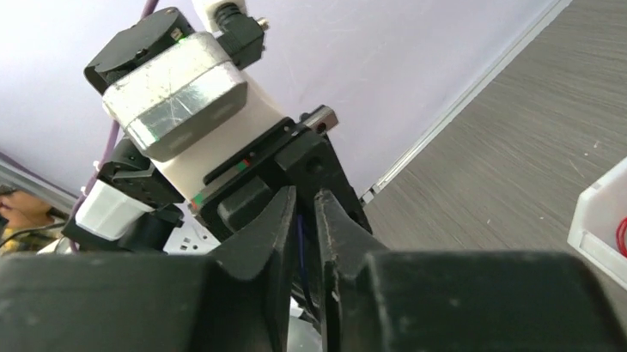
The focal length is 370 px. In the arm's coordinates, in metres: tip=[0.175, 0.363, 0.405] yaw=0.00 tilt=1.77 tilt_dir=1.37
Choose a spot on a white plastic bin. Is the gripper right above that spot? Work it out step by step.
White plastic bin: at (607, 201)
Where the gripper would land: (303, 195)
Error right in the picture ≈ 0.115 m
Error up in the picture ≈ 0.166 m
Picture right, in the arm's axes = (cos(yaw), sin(yaw)) = (cos(0.00), sin(0.00)) = (1.000, 0.000)
Picture up, in the arm's axes = (-sin(yaw), cos(yaw)) = (0.000, 1.000)
Move = error right × picture right + error up × picture up = 0.115 × (1.000, 0.000) + 0.166 × (0.000, 1.000) = (0.115, 0.166) m
New position = tip + move = (0.175, 0.363) + (0.115, 0.166) = (0.290, 0.529) m
Distance to move = √(0.115² + 0.166²) = 0.202 m
Lined up (within 0.02 m)? 0.202 ≥ 0.02, so no
